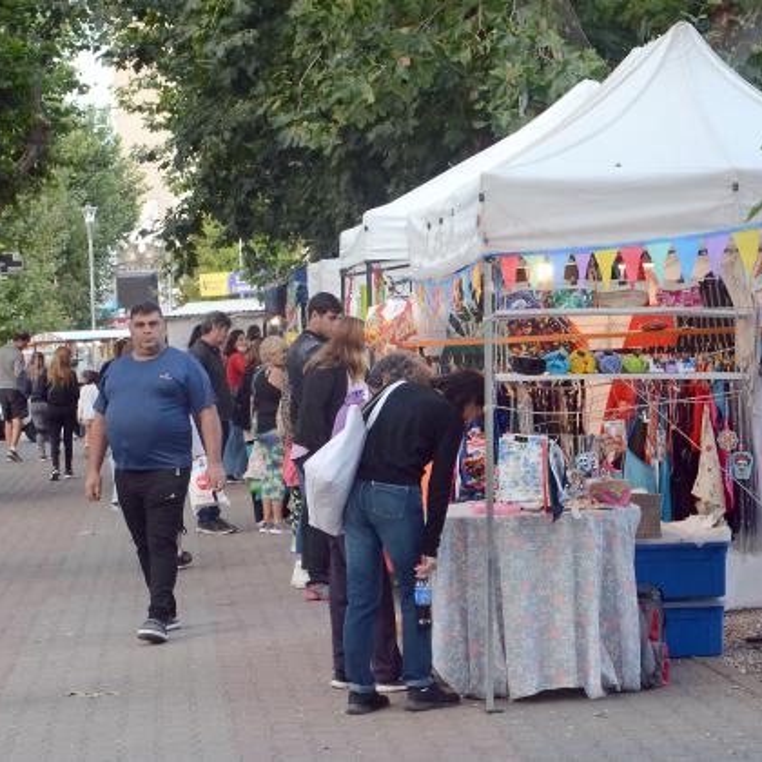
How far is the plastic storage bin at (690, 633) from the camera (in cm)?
949.2
